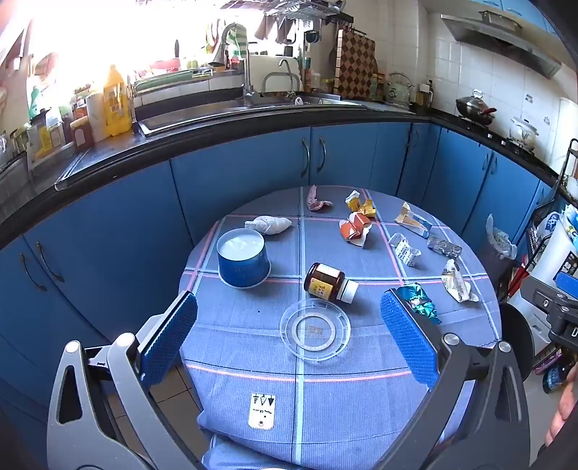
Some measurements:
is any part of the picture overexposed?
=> yeah, the window area at the upper left is blown out and very bright.
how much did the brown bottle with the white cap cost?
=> i can't tell what it cost from a photo.
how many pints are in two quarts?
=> there are four pints in two quarts.
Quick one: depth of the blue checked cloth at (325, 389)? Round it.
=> 20 cm
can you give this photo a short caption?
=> a robot gripper reaches over a cloth-covered table scattered with wrappers and small items in a kitchen with blue cabinets.
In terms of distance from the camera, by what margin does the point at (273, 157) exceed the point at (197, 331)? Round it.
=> 27 cm
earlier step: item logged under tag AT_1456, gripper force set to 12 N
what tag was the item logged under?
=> it was logged under tag AT_1456.
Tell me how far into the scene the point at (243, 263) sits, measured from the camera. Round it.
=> 30 cm
